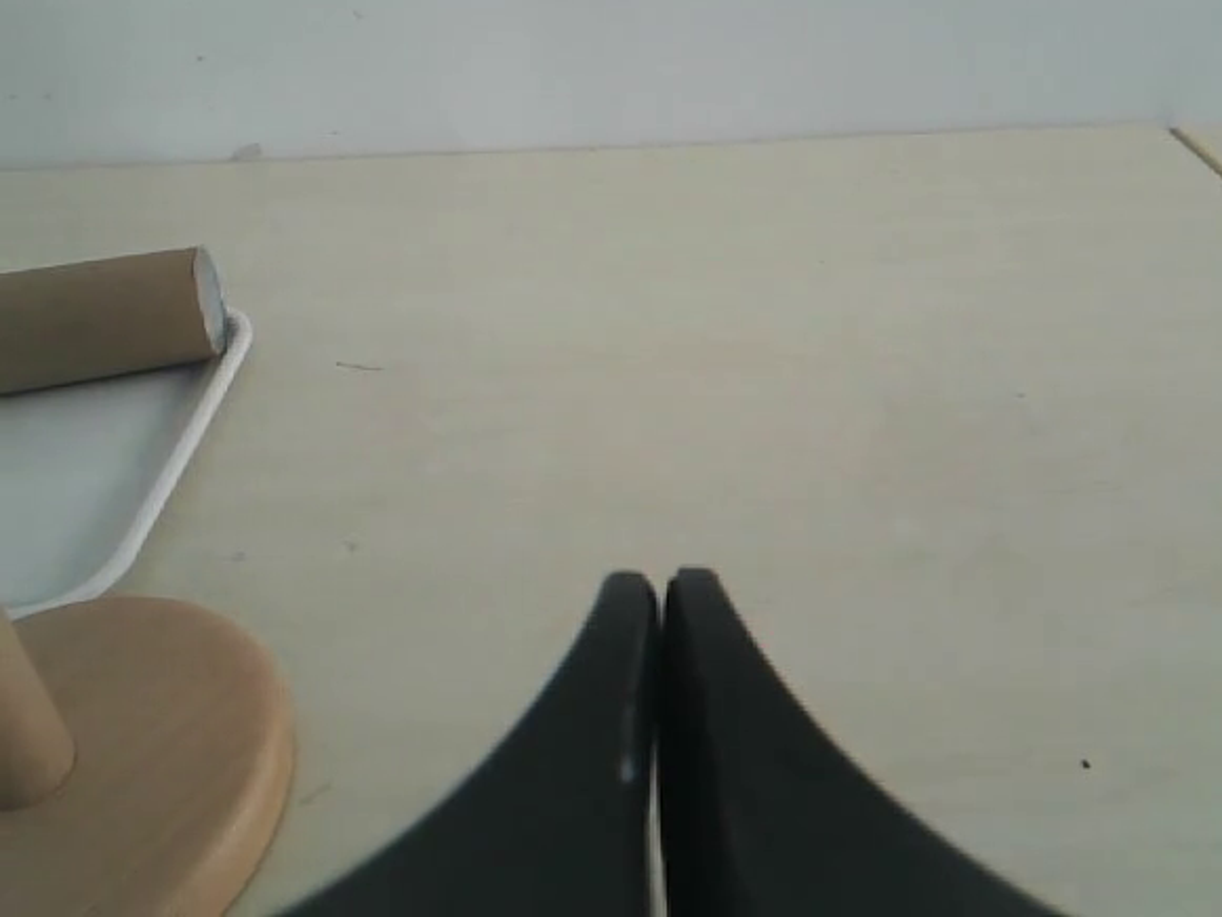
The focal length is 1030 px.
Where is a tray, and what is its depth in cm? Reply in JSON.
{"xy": [95, 453], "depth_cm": 41.6}
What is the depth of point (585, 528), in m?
0.373
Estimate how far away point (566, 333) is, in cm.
48.2
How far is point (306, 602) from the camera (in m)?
0.348
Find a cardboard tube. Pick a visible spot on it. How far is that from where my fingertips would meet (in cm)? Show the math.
Where the fingertips would meet: pixel (665, 644), depth ≈ 12.0 cm
Cardboard tube: pixel (137, 312), depth ≈ 43.7 cm
Forward = object depth − fingertip depth = 43.7 − 12.0 = 31.7 cm
Right of the fingertips ≈ -22.2 cm
Down from the fingertips ≈ -5.5 cm
Distance = √(forward² + right² + down²) = √(31.7² + (-22.2)² + (-5.5)²) = 39.1 cm
